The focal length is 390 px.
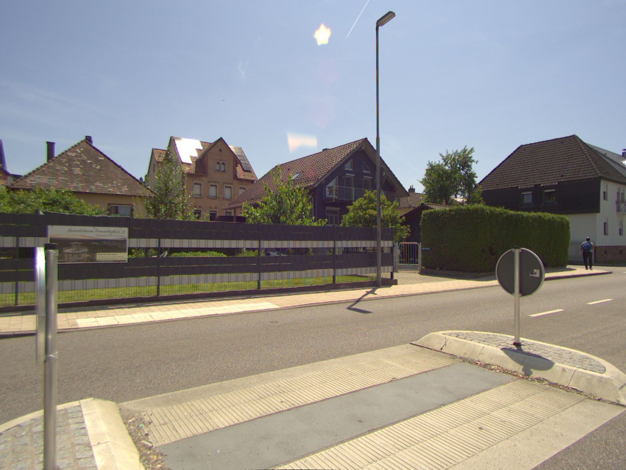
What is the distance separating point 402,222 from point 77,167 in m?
23.1

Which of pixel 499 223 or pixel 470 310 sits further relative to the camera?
pixel 499 223

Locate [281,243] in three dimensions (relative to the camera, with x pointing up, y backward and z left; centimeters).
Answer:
(-21, -1029, 84)

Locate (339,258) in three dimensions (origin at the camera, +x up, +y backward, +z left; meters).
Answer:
(-0.68, -11.52, -0.79)

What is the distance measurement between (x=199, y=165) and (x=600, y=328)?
148 ft

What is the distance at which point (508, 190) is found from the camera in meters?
38.1

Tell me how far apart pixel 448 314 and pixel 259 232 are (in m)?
4.84

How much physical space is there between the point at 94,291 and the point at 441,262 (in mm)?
13571

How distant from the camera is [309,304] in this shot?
840cm

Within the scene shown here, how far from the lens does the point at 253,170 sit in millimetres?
51291

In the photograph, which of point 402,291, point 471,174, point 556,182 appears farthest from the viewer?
point 556,182

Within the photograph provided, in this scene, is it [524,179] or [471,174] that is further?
[524,179]

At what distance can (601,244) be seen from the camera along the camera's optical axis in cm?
3387

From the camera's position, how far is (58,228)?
285 inches

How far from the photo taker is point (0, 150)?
66190 mm

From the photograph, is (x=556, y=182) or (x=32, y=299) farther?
(x=556, y=182)

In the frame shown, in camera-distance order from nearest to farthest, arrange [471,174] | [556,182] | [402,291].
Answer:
[402,291]
[471,174]
[556,182]

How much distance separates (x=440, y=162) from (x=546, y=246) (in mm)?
10414

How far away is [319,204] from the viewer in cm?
2836

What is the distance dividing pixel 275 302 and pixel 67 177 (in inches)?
974

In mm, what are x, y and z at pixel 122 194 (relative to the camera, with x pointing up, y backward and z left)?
(2860, -28177, 14197)

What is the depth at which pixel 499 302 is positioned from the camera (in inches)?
369

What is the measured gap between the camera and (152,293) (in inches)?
324
